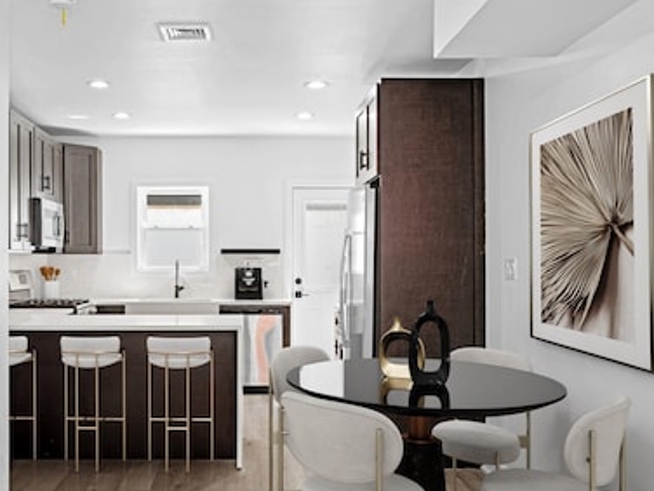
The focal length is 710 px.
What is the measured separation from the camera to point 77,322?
4277 mm

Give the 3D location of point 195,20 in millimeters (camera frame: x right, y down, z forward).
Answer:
(-678, -1156, 3621)

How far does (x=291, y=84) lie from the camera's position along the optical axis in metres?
4.98

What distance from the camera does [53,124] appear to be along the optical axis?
6261 millimetres

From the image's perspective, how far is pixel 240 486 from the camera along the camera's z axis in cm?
393

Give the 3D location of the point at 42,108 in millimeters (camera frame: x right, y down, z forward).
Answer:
(-2311, -1112, 5581)

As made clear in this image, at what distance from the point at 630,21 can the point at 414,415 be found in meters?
1.69

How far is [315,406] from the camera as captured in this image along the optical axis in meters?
2.27

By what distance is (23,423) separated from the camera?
4.28m

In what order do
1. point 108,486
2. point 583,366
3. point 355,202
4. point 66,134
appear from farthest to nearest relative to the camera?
point 66,134 > point 355,202 > point 108,486 > point 583,366

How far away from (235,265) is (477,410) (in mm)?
4899

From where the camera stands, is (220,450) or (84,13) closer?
(84,13)

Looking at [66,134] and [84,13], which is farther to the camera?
[66,134]

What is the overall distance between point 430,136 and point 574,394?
5.95 ft

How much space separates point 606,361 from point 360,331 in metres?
1.89

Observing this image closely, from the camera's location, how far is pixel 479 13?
281 centimetres

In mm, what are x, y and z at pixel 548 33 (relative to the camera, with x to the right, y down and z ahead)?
(914, -878, 3097)

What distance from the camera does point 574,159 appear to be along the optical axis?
3250mm

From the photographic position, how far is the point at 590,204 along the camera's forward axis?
3.09 metres

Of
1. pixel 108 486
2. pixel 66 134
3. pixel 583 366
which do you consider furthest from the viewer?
pixel 66 134

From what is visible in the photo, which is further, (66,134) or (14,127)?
(66,134)

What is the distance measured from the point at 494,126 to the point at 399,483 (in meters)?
2.45

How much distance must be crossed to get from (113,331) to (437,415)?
8.37 feet
